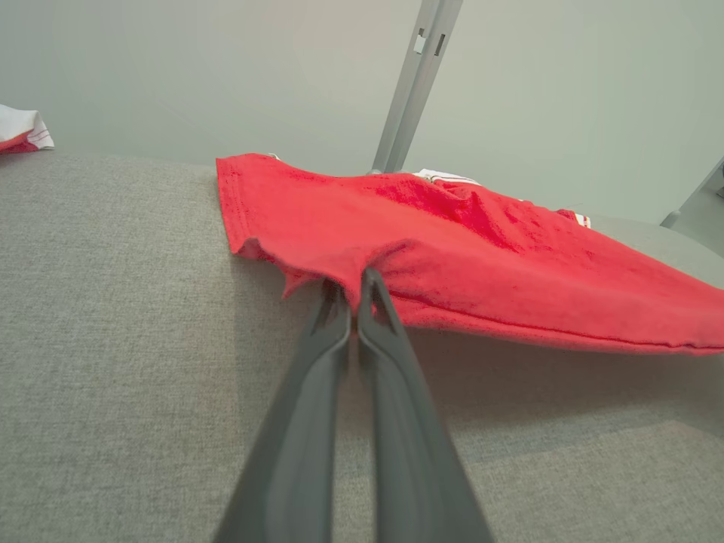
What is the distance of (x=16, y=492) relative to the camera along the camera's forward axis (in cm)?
12.3

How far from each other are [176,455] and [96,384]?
0.051 m

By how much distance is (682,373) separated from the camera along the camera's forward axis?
0.926 feet

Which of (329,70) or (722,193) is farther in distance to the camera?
(722,193)

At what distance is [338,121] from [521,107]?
0.349m

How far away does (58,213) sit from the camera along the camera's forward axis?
0.230 metres

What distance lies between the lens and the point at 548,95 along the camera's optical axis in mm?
681

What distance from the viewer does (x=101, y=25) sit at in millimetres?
417

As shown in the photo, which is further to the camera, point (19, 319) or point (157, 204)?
point (157, 204)

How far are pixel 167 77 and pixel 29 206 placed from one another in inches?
13.51

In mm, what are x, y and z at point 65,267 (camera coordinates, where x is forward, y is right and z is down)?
(198, -170, -2)

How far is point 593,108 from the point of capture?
28.75 inches

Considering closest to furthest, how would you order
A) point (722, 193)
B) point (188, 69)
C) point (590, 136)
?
1. point (188, 69)
2. point (590, 136)
3. point (722, 193)

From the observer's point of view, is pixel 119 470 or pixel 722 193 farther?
pixel 722 193

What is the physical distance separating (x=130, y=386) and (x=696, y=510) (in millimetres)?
297

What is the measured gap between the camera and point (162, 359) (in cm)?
17.5

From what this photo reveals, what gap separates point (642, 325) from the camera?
0.227 meters

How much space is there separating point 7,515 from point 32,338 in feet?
0.258

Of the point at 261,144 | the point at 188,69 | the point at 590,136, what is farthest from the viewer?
the point at 590,136

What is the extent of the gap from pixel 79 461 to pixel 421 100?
638 mm

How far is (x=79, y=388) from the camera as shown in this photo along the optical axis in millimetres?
154

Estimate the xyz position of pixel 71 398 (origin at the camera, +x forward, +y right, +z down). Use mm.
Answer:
(150, -126, 55)

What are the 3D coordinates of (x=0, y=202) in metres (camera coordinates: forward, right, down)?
(0.224, -0.243, -0.046)
